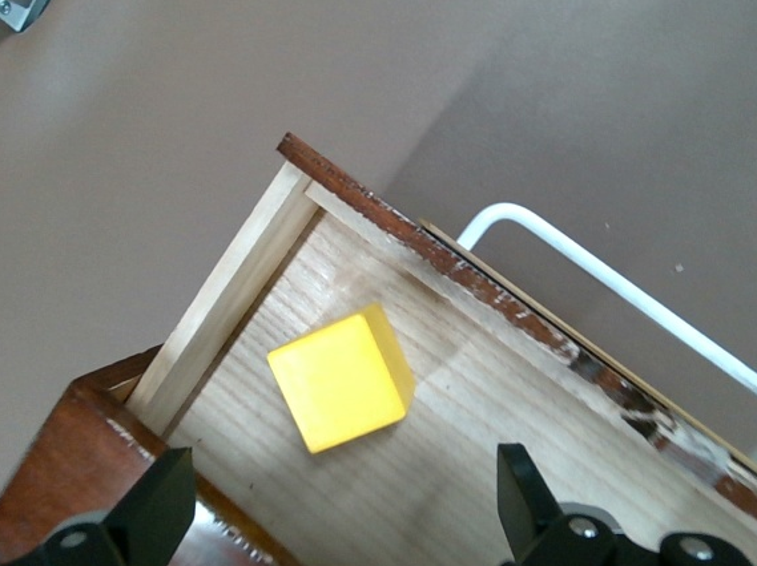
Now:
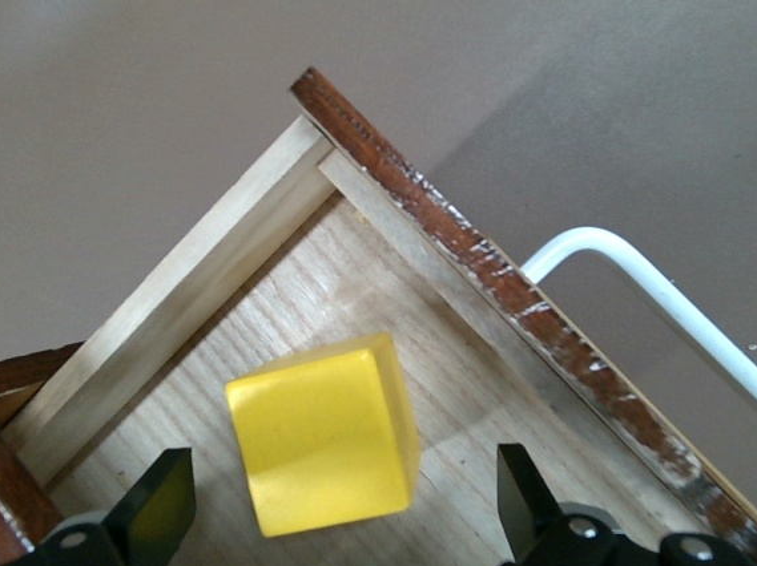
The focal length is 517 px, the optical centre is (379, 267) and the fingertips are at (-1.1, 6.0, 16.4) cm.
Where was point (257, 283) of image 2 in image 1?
[275, 282]
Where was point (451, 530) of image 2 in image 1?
[447, 438]
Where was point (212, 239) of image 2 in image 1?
[240, 257]
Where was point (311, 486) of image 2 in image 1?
[337, 416]
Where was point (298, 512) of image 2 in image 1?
[331, 433]
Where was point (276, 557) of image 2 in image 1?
[322, 480]
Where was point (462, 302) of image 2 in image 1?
[420, 271]
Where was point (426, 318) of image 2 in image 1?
[403, 286]
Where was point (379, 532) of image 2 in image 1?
[396, 449]
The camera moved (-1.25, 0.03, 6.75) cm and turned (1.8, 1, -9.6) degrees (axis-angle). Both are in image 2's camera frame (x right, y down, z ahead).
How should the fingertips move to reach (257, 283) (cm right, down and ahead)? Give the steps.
In image 1: (275, 282)
Lens distortion: small
With the camera's turn undone = (275, 282) rotated by (-1.8, -1, 9.6) degrees = (263, 280)
Shift in x = 263 − 257 = 6 px, too small to triangulate
Estimated depth ≈ 20.2 cm
Right of the camera = (x − centre x) × depth / focal length = (257 − 379) × 20.2 / 517 = -4.8 cm
Down from the camera = (y − centre y) × depth / focal length = (283 − 267) × 20.2 / 517 = 0.6 cm
Offset = (right, down, depth) − fingertips = (-4.8, 0.6, 20.2) − (-1.1, 6.0, 16.4) = (-3.7, -5.4, 3.8) cm
If I closed now, would that point be between the fingertips? no
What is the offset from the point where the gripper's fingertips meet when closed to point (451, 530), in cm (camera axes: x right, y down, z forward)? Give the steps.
In image 1: (447, 438)
Lens distortion: small
With the camera's turn undone = (447, 438) rotated by (-1.8, -1, 9.6) degrees = (408, 464)
Shift in y = 464 − 530 = -66 px
Pixels from centre = 464 − 267 = 197 px
Depth = (focal length × move down − pixels from centre × move ahead) / shift = (517 × 0.03 − 197 × 6.75) / (-66) = (15.51 − 1329.75) / (-66) = -1314.24 / (-66) = 19.9 cm
Right of the camera = (x − centre x) × depth / focal length = (451 − 379) × 19.9 / 517 = 2.8 cm
Down from the camera = (y − centre y) × depth / focal length = (530 − 267) × 19.9 / 517 = 10.1 cm
Offset = (right, down, depth) − fingertips = (2.8, 10.1, 19.9) − (-1.1, 6.0, 16.4) = (3.9, 4.1, 3.5) cm
If I closed now, would that point be between the fingertips? no
